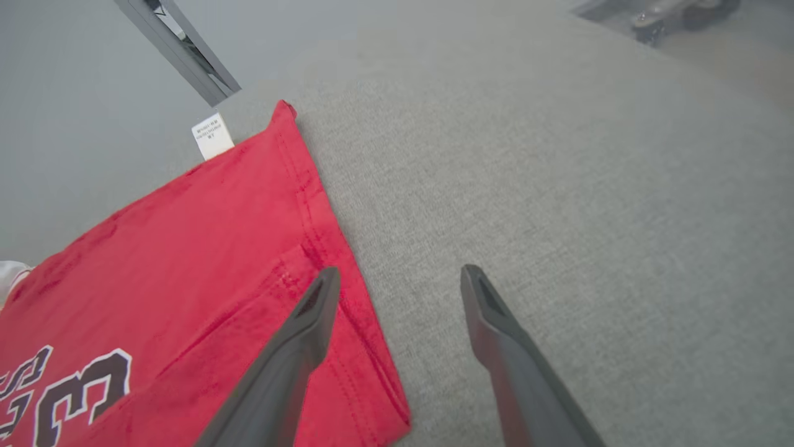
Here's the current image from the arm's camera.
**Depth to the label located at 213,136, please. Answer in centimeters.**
23.2 centimeters.

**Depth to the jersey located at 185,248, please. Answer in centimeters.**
19.3 centimeters.

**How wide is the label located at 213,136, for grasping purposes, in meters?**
0.027 meters.

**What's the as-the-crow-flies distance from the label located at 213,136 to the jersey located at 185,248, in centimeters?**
9.4 centimeters.

